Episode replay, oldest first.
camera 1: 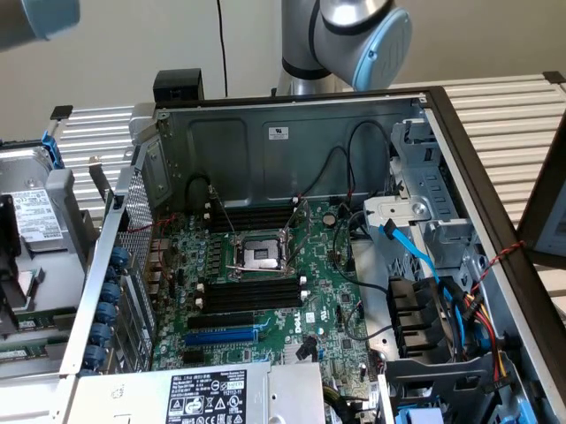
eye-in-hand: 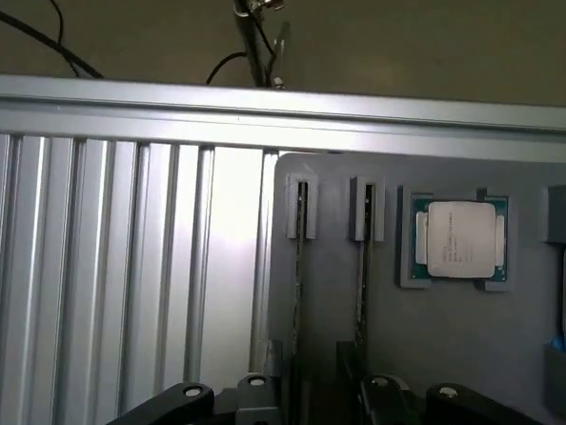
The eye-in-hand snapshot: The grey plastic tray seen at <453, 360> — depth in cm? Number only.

21.7

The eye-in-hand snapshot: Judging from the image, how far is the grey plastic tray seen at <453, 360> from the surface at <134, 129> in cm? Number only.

23.6

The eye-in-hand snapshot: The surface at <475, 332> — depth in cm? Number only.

21.8

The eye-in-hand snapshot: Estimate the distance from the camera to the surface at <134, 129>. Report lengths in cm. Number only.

23.1

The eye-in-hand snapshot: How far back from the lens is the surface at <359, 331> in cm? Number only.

21.7

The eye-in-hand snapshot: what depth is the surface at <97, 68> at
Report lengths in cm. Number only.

107.4

